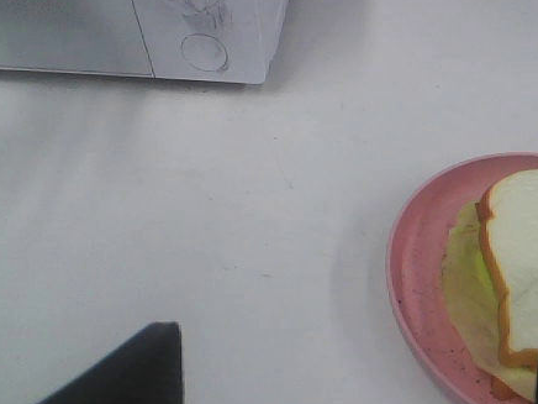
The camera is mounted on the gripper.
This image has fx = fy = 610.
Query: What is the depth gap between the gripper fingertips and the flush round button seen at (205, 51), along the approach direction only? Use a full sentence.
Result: The approach-axis offset between the TCP and the flush round button seen at (205, 51) is 0.406 m.
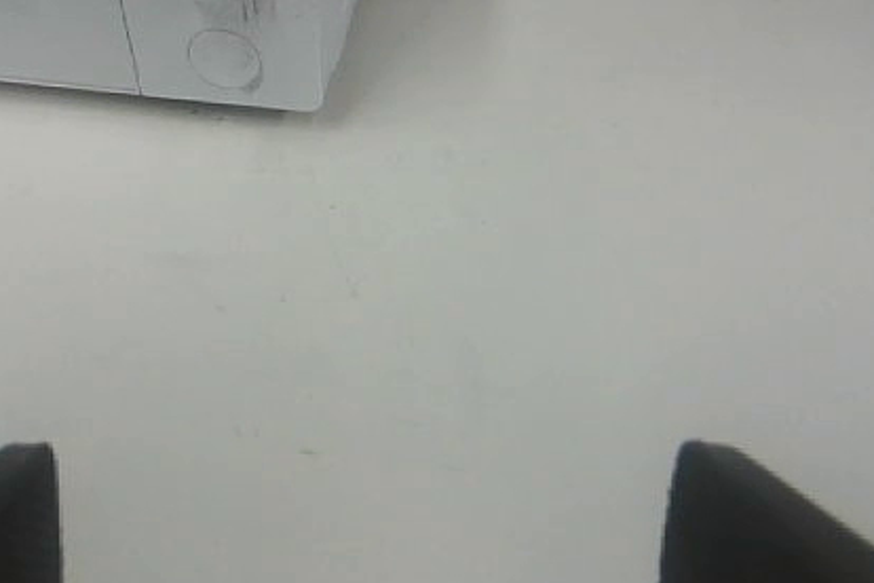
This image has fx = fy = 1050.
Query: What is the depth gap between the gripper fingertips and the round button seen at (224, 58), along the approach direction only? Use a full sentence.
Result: The approach-axis offset between the TCP and the round button seen at (224, 58) is 0.403 m.
